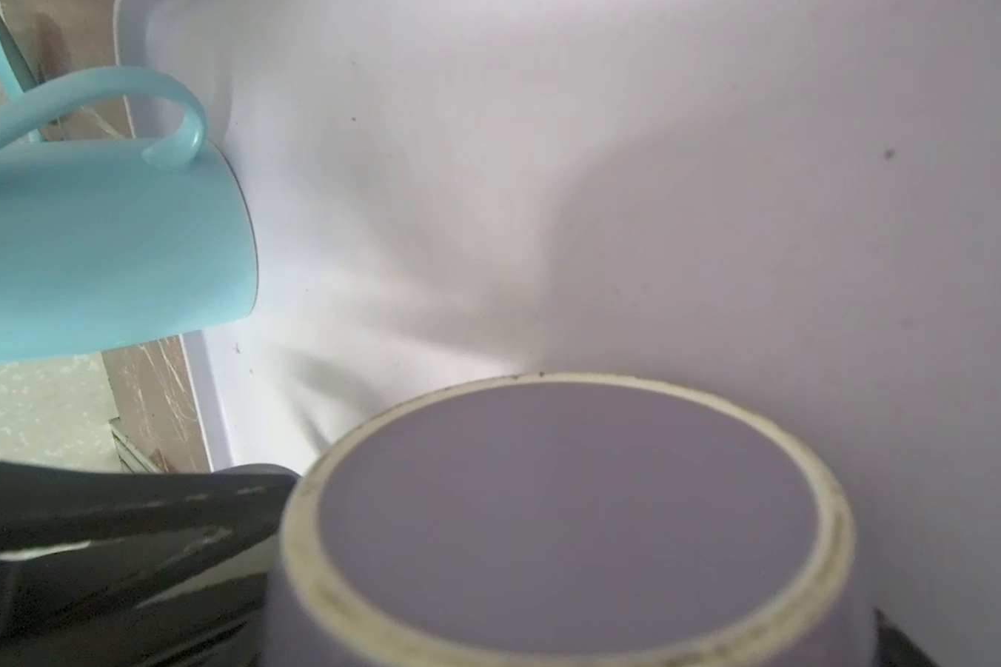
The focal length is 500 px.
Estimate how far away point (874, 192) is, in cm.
7.6
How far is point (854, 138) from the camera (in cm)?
7.6
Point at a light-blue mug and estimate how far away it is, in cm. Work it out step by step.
Location: (65, 246)
Edges: (20, 96), (81, 352)
Span in pixels = sqrt((81 - 20)^2 + (352 - 96)^2) = 263 px
Actual span ≈ 8.9 cm
Distance = focal length * actual span / span in pixels = 500 * 8.9 / 263 = 16.9 cm
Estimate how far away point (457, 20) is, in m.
0.12
